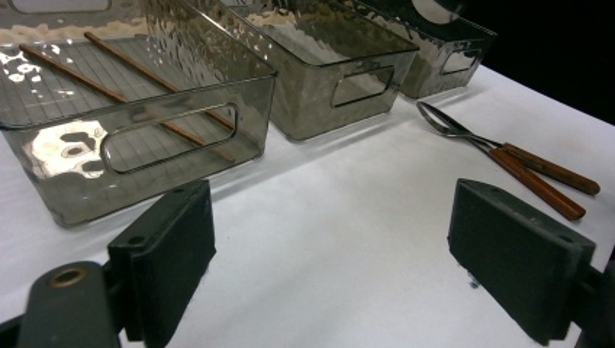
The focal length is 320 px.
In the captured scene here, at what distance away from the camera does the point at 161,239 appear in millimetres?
66

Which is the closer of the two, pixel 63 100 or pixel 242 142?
pixel 242 142

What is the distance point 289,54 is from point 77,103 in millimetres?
187

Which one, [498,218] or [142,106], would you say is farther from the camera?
[142,106]

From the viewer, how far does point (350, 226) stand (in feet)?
0.76

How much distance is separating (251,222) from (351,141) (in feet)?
0.46

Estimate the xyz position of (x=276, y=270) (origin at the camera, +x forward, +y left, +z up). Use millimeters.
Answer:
(194, 19, -59)

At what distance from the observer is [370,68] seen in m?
0.28

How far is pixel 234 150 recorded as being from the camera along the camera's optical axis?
23.8 cm

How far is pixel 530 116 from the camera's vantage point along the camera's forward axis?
1.440ft

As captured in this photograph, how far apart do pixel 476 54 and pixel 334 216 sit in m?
0.34

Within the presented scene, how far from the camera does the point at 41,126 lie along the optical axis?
0.464 ft

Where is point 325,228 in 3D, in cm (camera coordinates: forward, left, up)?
(22.6, -1.3, -3.9)

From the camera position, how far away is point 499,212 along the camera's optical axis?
0.267ft

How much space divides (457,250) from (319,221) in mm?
136

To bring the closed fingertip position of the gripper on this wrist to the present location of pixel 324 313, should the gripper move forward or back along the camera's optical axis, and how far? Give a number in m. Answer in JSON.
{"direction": "forward", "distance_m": 0.067}

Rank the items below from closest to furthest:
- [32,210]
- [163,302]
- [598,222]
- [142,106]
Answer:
[163,302], [142,106], [32,210], [598,222]

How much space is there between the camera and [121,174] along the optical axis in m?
0.18

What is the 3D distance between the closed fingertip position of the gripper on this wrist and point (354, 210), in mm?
134

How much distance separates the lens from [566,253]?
0.06 meters

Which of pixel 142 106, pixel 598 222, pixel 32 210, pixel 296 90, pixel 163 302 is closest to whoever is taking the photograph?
pixel 163 302

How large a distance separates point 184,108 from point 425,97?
0.33 metres

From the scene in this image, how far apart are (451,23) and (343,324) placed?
0.46 metres

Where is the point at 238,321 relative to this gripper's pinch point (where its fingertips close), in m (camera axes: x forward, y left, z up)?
(0.054, 0.046, -0.071)

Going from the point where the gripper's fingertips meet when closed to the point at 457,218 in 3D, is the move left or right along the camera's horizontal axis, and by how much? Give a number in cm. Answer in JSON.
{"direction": "right", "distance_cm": 3.7}

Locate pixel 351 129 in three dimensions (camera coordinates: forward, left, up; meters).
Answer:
(0.326, -0.046, 0.046)
